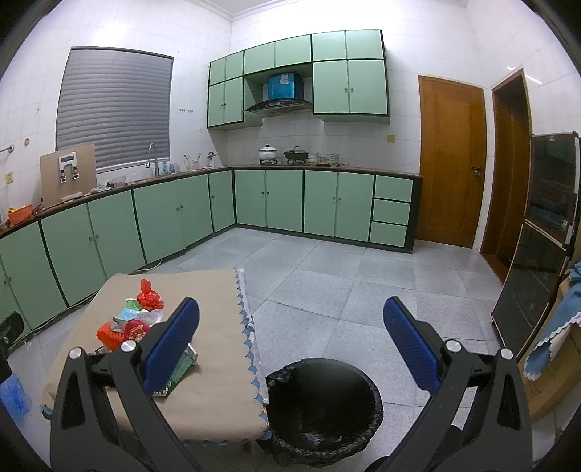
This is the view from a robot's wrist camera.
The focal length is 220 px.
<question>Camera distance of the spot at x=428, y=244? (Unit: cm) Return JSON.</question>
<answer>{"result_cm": 220.1}</answer>
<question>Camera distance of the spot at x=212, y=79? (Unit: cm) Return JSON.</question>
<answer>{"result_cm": 229.8}</answer>
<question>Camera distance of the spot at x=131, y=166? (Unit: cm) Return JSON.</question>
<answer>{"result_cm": 175.2}</answer>
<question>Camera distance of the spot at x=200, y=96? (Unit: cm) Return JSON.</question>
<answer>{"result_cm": 232.1}</answer>
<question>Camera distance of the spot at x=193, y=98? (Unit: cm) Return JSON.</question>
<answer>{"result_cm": 222.8}</answer>
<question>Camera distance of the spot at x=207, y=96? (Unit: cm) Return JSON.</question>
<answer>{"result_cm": 241.6}</answer>
